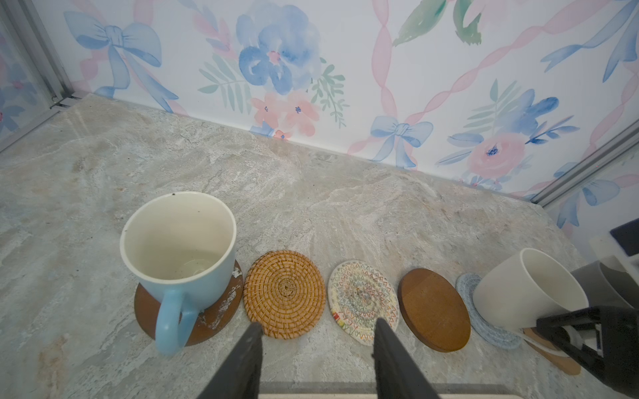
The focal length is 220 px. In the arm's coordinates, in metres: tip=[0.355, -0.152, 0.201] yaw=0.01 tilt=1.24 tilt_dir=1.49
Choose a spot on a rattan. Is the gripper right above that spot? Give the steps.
Rattan: at (285, 291)
Spot straight below the gripper: (263, 391)
Offset right in the image ~ 0.012 m
Offset up in the image ~ 0.095 m
Image right, in the arm's axes = (cos(yaw), sin(yaw)) = (cos(0.01), sin(0.01)) = (1.000, 0.010)
Image up, in the arm's axes = (-sin(yaw), cos(yaw)) = (-0.010, 1.000)
Move = offset right * image right + offset up * image up = 0.012 * (1.000, 0.010) + 0.095 * (-0.010, 1.000) = (0.011, 0.095) m
Goal = tip + move = (0.355, -0.152) + (0.011, 0.095) = (0.366, -0.057) m
Distance to move = sqrt(0.011**2 + 0.095**2) = 0.096 m
Lined up (within 0.02 m)? 0.096 >= 0.02, so no
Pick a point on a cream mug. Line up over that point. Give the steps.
Cream mug: at (529, 288)
Spot straight below the gripper: (263, 391)
Offset right in the image ~ 0.296 m
Offset up in the image ~ 0.089 m
Image right, in the arm's axes = (cos(yaw), sin(yaw)) = (cos(0.01), sin(0.01)) = (1.000, 0.010)
Image up, in the arm's axes = (-sin(yaw), cos(yaw)) = (-0.010, 1.000)
Move = offset right * image right + offset up * image up = 0.296 * (1.000, 0.010) + 0.089 * (-0.010, 1.000) = (0.295, 0.092) m
Goal = tip + move = (0.355, -0.152) + (0.295, 0.092) = (0.650, -0.060) m
Distance to move = sqrt(0.295**2 + 0.092**2) = 0.309 m
Lined up before the move (within 0.02 m)? 0.309 >= 0.02, so no
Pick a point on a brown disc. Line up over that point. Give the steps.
Brown disc: at (431, 304)
Spot straight below the gripper: (263, 391)
Offset right in the image ~ 0.227 m
Offset up in the image ~ 0.098 m
Image right, in the arm's axes = (cos(yaw), sin(yaw)) = (cos(0.01), sin(0.01)) = (1.000, 0.010)
Image up, in the arm's axes = (-sin(yaw), cos(yaw)) = (-0.010, 1.000)
Move = offset right * image right + offset up * image up = 0.227 * (1.000, 0.010) + 0.098 * (-0.010, 1.000) = (0.226, 0.100) m
Goal = tip + move = (0.355, -0.152) + (0.226, 0.100) = (0.581, -0.052) m
Distance to move = sqrt(0.226**2 + 0.100**2) = 0.247 m
Lined up before the move (within 0.02 m)? 0.247 >= 0.02, so no
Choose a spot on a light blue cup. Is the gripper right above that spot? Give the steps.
Light blue cup: at (178, 234)
Spot straight below the gripper: (263, 391)
Offset right in the image ~ -0.111 m
Offset up in the image ~ 0.111 m
Image right, in the arm's axes = (cos(yaw), sin(yaw)) = (cos(0.01), sin(0.01)) = (1.000, 0.010)
Image up, in the arm's axes = (-sin(yaw), cos(yaw)) = (-0.010, 1.000)
Move = offset right * image right + offset up * image up = -0.111 * (1.000, 0.010) + 0.111 * (-0.010, 1.000) = (-0.112, 0.110) m
Goal = tip + move = (0.355, -0.152) + (-0.112, 0.110) = (0.243, -0.042) m
Distance to move = sqrt((-0.112)**2 + 0.110**2) = 0.157 m
Lined up (within 0.02 m)? 0.157 >= 0.02, so no
